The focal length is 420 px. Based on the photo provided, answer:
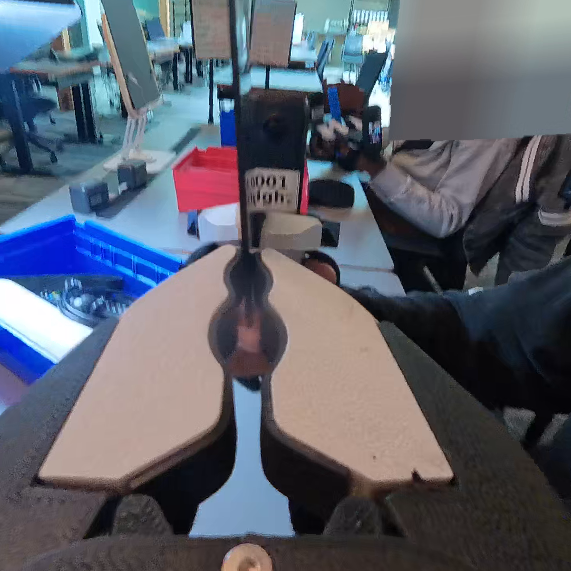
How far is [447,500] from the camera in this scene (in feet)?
0.211

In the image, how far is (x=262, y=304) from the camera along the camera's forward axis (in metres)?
0.124

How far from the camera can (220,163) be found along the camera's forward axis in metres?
1.077

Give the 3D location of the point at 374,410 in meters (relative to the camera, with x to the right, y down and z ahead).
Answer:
(0.015, 0.022, 0.077)

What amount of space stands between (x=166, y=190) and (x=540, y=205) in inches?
35.89

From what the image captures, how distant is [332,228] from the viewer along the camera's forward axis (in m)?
0.244

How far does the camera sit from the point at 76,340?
429 mm

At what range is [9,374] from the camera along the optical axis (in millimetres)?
476

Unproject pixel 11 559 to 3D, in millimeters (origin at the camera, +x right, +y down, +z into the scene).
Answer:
(-35, 35, 52)

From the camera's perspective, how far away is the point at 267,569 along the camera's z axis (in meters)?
0.051

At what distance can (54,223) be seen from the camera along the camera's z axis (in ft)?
1.977

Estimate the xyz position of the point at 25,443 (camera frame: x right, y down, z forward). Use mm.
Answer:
(-42, 25, 65)

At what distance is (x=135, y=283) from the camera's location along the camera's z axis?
59.6cm
